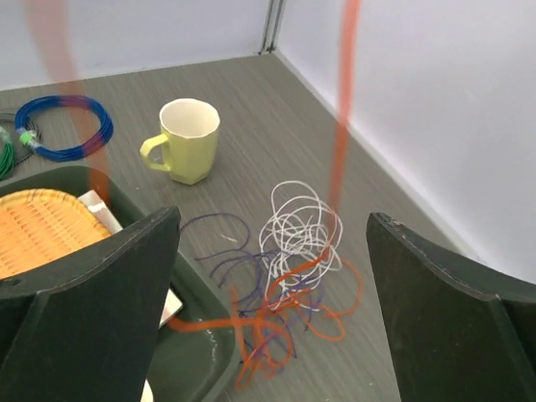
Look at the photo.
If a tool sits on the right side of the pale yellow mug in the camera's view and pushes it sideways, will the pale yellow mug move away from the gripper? Yes.
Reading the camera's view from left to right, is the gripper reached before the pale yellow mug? No.
